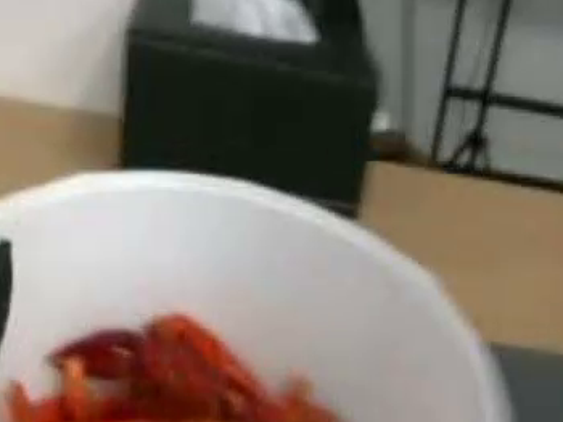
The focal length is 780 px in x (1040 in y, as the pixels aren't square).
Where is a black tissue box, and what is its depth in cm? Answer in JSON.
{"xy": [275, 115], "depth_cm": 60.3}
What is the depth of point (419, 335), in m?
0.35
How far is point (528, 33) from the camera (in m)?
2.78
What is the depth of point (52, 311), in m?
0.38
